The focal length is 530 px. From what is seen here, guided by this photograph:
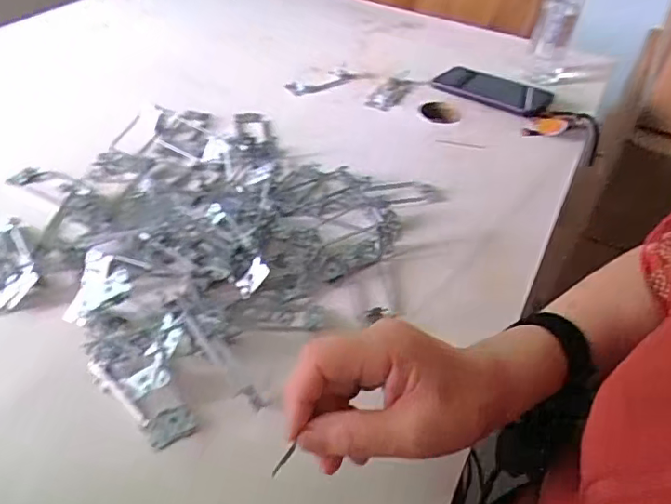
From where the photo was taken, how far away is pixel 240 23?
3.151 ft

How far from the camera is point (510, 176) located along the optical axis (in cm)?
63.3

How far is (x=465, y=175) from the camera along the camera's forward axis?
63.3 cm

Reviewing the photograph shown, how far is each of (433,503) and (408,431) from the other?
0.380ft

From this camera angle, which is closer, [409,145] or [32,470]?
[32,470]

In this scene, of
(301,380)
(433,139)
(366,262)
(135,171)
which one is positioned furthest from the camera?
(433,139)

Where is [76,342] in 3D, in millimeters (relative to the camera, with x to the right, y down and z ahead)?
(-200, 70, 408)

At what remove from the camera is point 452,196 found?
607mm

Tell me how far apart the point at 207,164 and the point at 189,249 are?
0.167m

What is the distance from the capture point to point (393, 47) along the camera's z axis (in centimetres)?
93.3

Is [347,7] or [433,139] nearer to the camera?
[433,139]

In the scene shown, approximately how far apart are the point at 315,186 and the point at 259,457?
0.306 m

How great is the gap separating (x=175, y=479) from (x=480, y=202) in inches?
16.69

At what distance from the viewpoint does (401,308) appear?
482 millimetres

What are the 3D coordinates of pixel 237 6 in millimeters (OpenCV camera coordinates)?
(-180, -449, 969)

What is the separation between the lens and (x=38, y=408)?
37.8 cm

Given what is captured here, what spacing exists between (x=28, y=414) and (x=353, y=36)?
77.2 centimetres

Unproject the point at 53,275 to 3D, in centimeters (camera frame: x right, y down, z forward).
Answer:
(-25.4, 2.1, 47.6)

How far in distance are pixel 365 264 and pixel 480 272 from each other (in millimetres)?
114

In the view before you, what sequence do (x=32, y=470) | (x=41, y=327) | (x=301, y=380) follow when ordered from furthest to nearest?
(x=41, y=327)
(x=32, y=470)
(x=301, y=380)

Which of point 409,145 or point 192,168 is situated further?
point 409,145

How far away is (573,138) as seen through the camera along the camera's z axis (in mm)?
687

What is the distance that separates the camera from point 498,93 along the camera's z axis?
28.72 inches
